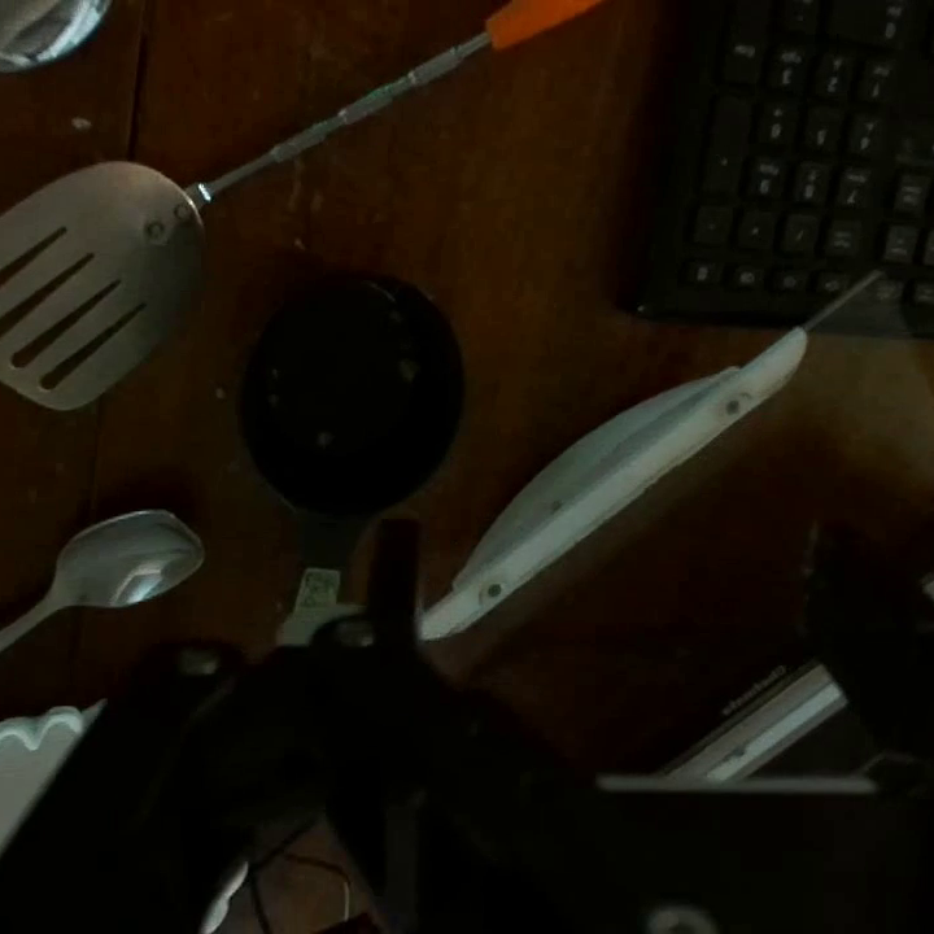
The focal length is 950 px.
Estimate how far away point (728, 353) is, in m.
0.401
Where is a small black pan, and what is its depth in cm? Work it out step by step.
Pixel: (352, 395)
Opposite edges: (306, 281), (395, 505)
Size in the image = √((395 - 306)² + (505 - 281)²) = 241 px
Actual size ≈ 9.0 cm
Distance from the camera = focal length × actual size / size in the image = 950 × 9.0 / 241 = 35.5 cm
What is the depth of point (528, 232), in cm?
36.2
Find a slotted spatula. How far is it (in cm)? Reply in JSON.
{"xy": [66, 280], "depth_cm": 32.6}
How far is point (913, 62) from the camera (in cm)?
35.4
